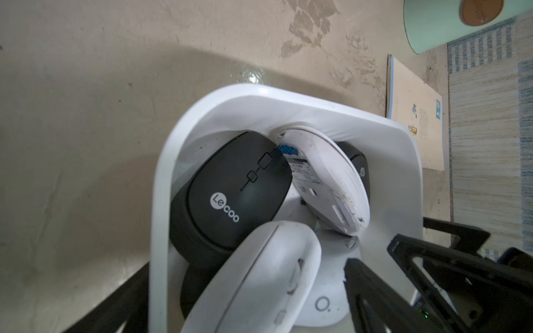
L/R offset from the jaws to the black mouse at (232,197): 1.6cm to the left
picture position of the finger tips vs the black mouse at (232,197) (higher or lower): lower
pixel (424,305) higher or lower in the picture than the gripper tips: lower
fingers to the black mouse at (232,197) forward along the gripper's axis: 3.0cm
